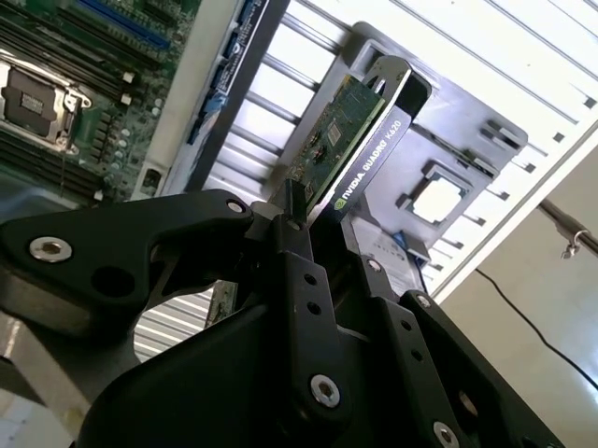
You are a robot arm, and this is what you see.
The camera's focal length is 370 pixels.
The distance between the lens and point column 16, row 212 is fifteen inches.
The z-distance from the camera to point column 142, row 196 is ten inches.
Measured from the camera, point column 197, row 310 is twenty-one inches away.
